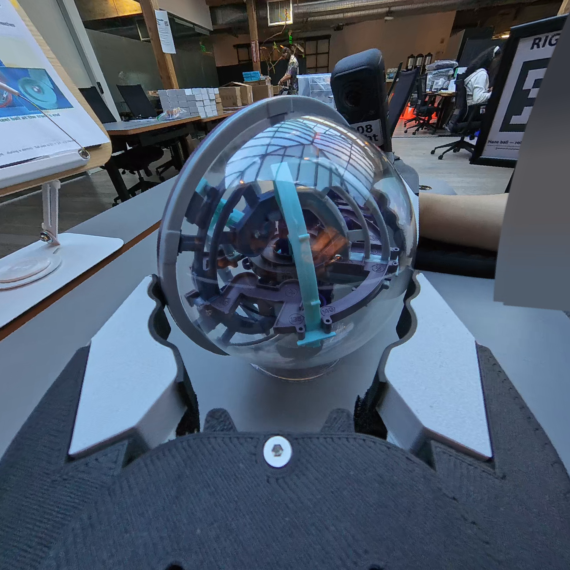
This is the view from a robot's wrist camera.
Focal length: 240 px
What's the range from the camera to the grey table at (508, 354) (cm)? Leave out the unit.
21.9
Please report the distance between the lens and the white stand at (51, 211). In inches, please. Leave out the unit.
14.1
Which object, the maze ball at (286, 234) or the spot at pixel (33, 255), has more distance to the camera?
spot at pixel (33, 255)
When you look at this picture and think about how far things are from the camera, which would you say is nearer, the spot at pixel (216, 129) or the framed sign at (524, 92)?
spot at pixel (216, 129)
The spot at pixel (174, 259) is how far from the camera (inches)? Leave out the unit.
4.3
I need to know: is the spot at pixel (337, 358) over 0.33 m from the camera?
no
